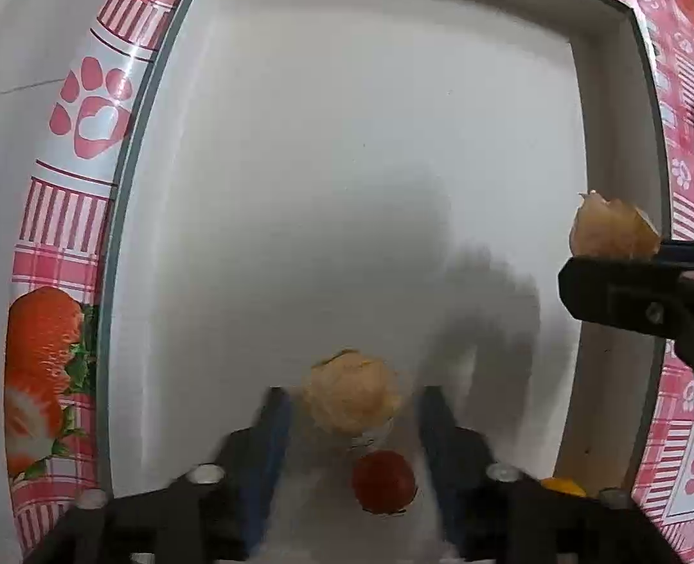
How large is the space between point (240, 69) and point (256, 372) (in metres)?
0.129

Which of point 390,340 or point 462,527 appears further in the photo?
point 390,340

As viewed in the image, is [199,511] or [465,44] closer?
[199,511]

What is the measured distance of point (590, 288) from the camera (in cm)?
9.3

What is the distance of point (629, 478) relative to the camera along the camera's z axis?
118mm

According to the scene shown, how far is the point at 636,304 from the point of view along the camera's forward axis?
0.253 ft

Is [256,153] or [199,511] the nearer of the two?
[199,511]

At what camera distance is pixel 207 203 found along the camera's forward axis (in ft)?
0.484

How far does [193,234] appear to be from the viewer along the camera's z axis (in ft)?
0.481

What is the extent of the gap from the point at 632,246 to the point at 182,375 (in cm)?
16.3

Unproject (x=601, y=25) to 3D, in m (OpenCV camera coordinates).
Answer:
(0.134, -0.139, 0.144)

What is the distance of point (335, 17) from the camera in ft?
0.502

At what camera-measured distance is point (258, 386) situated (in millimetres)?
144

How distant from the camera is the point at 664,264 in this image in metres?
0.070

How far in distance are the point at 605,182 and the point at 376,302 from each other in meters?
0.123

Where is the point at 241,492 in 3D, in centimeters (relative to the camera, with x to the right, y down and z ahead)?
(-2.2, 4.4, 7.2)

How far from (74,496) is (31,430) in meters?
0.041

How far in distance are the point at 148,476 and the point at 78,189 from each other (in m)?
0.125

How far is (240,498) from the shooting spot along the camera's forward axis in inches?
2.81

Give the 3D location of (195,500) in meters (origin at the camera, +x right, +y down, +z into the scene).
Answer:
(-0.031, 0.043, 0.066)

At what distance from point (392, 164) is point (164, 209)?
9.3cm
